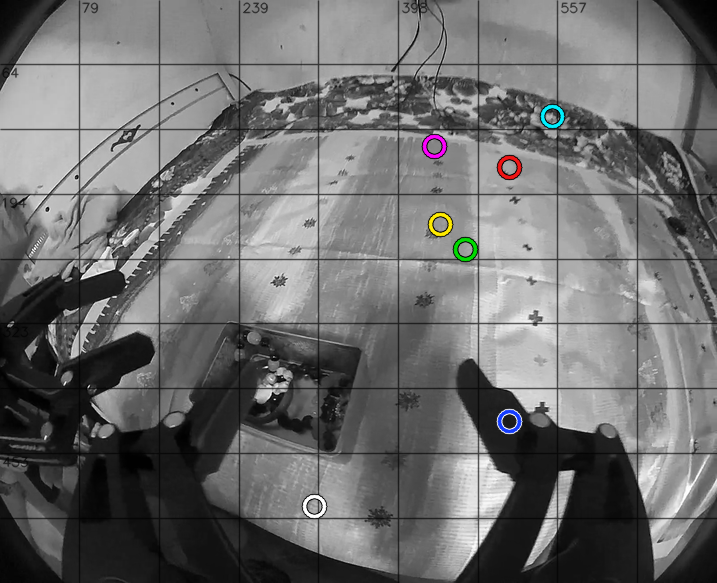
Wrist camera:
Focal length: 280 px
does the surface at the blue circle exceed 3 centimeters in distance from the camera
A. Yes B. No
A. Yes
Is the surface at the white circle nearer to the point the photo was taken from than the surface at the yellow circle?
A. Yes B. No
A. Yes
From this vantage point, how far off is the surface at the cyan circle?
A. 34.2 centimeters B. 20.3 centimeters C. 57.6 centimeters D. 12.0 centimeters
C. 57.6 centimeters
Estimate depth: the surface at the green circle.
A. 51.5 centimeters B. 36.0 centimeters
B. 36.0 centimeters
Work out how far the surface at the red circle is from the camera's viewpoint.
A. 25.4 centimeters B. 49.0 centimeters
B. 49.0 centimeters
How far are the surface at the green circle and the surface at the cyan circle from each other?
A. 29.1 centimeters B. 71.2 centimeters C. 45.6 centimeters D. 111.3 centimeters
B. 71.2 centimeters
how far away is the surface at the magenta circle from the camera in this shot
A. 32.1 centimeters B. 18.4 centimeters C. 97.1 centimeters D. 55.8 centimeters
D. 55.8 centimeters
